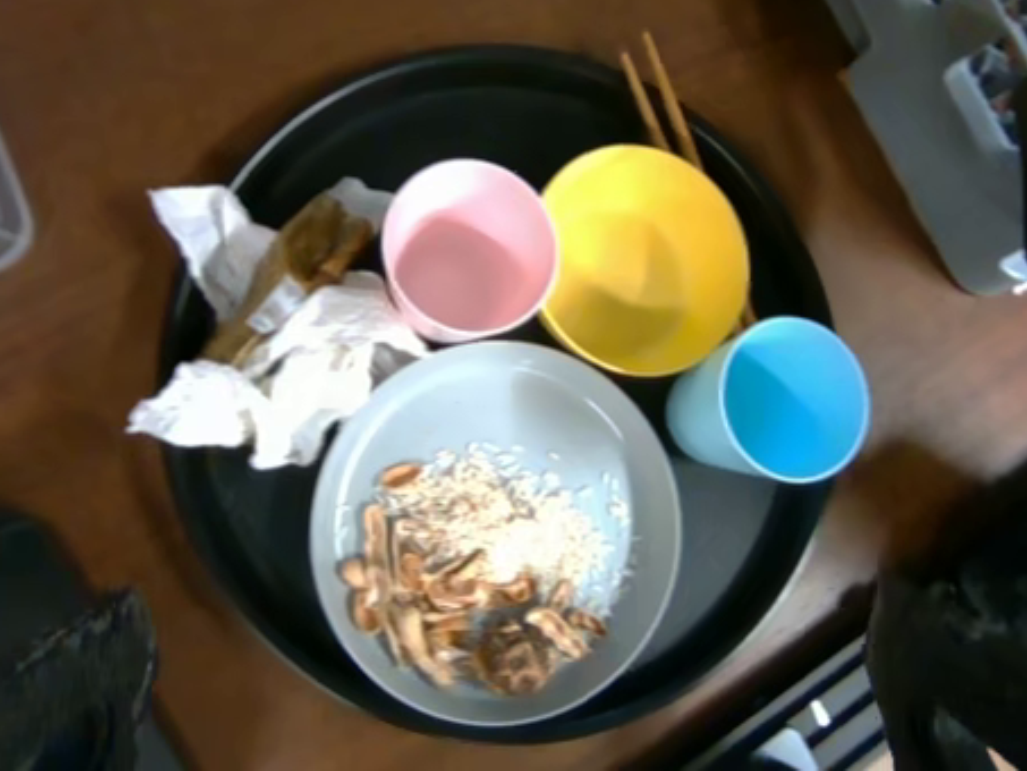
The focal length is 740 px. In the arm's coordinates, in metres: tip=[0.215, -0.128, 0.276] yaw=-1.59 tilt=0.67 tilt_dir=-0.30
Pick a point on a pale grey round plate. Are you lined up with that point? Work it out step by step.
Pale grey round plate: at (647, 549)
Where the gripper would land if it went straight down: (390, 530)
Error right in the image ≈ 0.136 m
Error up in the image ≈ -0.009 m
Image right, in the arm's axes = (cos(yaw), sin(yaw)) = (cos(-1.59), sin(-1.59)) = (-0.019, -1.000)
Image up, in the arm's axes = (-sin(yaw), cos(yaw)) = (1.000, -0.019)
Move = error right · image right + error up · image up = 0.136 · (-0.019, -1.000) + (-0.009) · (1.000, -0.019) = (-0.012, -0.136) m
Target = tip + move = (0.215, -0.128) + (-0.012, -0.136) = (0.203, -0.264) m
Length of the move = √((-0.012)² + (-0.136)²) = 0.137 m
Lined up (within 0.02 m)? 0.137 ≥ 0.02, so no
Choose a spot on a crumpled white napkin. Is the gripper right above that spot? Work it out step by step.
Crumpled white napkin: at (279, 375)
Where the gripper would land if it went straight down: (390, 530)
Error right in the image ≈ -0.052 m
Error up in the image ≈ 0.069 m
Image right, in the arm's axes = (cos(yaw), sin(yaw)) = (cos(-1.59), sin(-1.59)) = (-0.019, -1.000)
Image up, in the arm's axes = (-sin(yaw), cos(yaw)) = (1.000, -0.019)
Move = error right · image right + error up · image up = -0.052 · (-0.019, -1.000) + 0.069 · (1.000, -0.019) = (0.070, 0.051) m
Target = tip + move = (0.215, -0.128) + (0.070, 0.051) = (0.285, -0.077) m
Length of the move = √(0.070² + 0.051²) = 0.087 m
Lined up (within 0.02 m)? 0.087 ≥ 0.02, so no
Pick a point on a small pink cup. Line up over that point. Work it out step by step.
Small pink cup: at (468, 250)
Where the gripper would land if it went straight down: (390, 530)
Error right in the image ≈ 0.032 m
Error up in the image ≈ 0.140 m
Image right, in the arm's axes = (cos(yaw), sin(yaw)) = (cos(-1.59), sin(-1.59)) = (-0.019, -1.000)
Image up, in the arm's axes = (-sin(yaw), cos(yaw)) = (1.000, -0.019)
Move = error right · image right + error up · image up = 0.032 · (-0.019, -1.000) + 0.140 · (1.000, -0.019) = (0.139, -0.035) m
Target = tip + move = (0.215, -0.128) + (0.139, -0.035) = (0.354, -0.163) m
Length of the move = √(0.139² + (-0.035)²) = 0.143 m
Lined up before moving (within 0.02 m)? 0.143 ≥ 0.02, so no
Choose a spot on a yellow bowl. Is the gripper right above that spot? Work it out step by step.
Yellow bowl: at (647, 259)
Where the gripper would land if it went straight down: (390, 530)
Error right in the image ≈ 0.140 m
Error up in the image ≈ 0.153 m
Image right, in the arm's axes = (cos(yaw), sin(yaw)) = (cos(-1.59), sin(-1.59)) = (-0.019, -1.000)
Image up, in the arm's axes = (-sin(yaw), cos(yaw)) = (1.000, -0.019)
Move = error right · image right + error up · image up = 0.140 · (-0.019, -1.000) + 0.153 · (1.000, -0.019) = (0.150, -0.143) m
Target = tip + move = (0.215, -0.128) + (0.150, -0.143) = (0.365, -0.271) m
Length of the move = √(0.150² + (-0.143)²) = 0.207 m
Lined up (within 0.02 m)? 0.207 ≥ 0.02, so no
